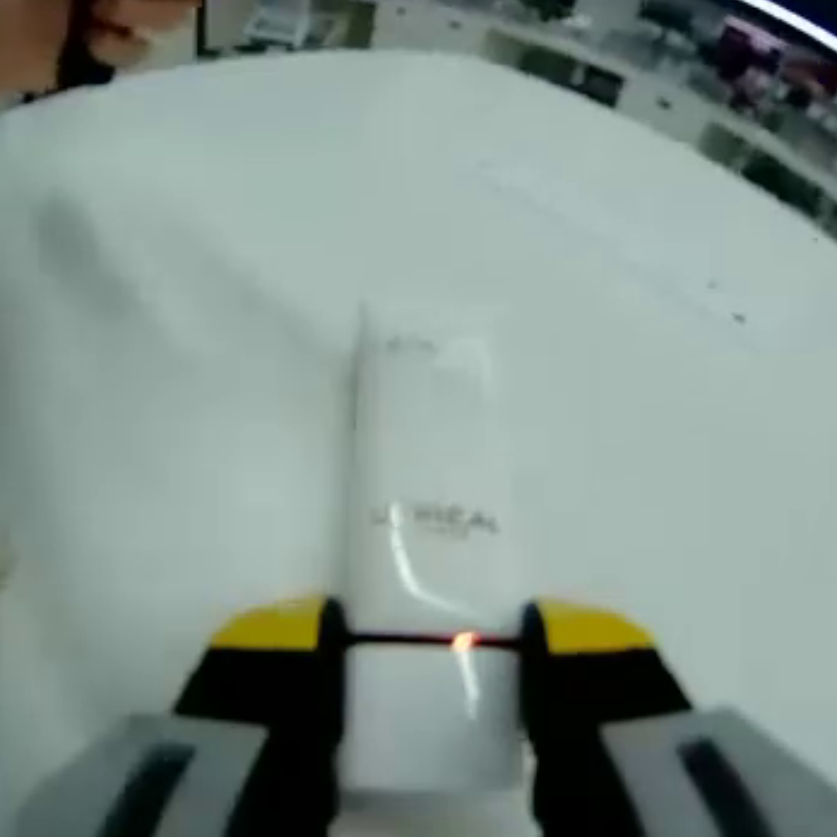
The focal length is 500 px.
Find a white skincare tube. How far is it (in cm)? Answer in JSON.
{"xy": [429, 595], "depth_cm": 10.1}
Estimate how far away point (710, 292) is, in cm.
30.2
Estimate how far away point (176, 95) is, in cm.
41.5
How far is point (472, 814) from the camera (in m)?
0.080
